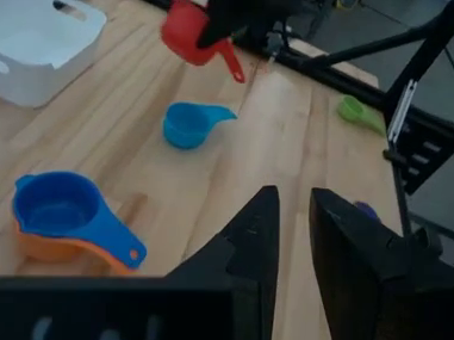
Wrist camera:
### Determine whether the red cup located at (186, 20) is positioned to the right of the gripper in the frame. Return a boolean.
false

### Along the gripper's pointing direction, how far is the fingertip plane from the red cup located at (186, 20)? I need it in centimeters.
Approximately 34 centimeters.

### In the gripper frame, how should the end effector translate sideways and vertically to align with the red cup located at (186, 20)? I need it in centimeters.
Left 10 centimeters and up 3 centimeters.

